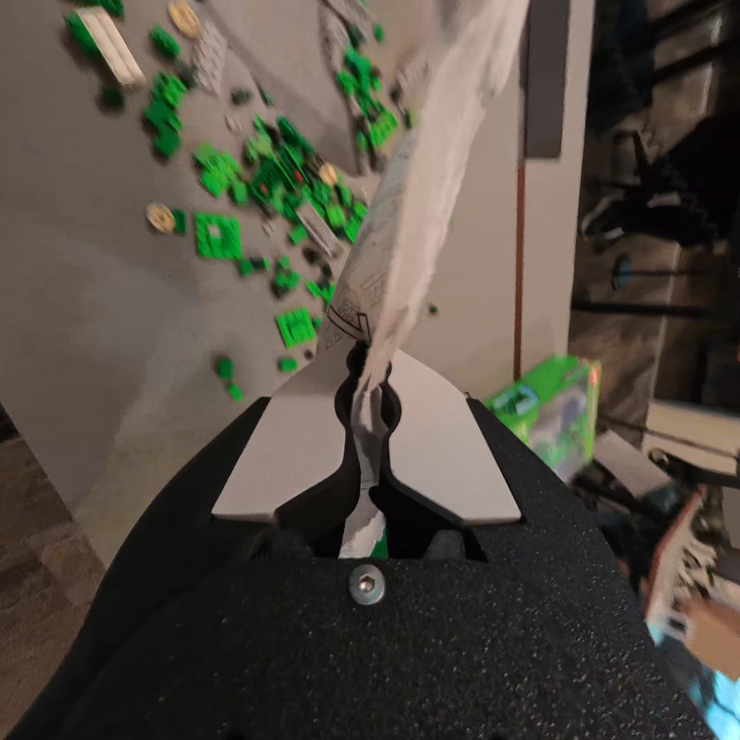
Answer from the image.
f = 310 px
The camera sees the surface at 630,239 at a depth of 229.9 cm.
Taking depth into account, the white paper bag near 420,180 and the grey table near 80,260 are 26.1 cm apart.
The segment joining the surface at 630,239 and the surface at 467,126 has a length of 306.9 cm.
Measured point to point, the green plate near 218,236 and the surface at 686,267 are 424.0 cm apart.
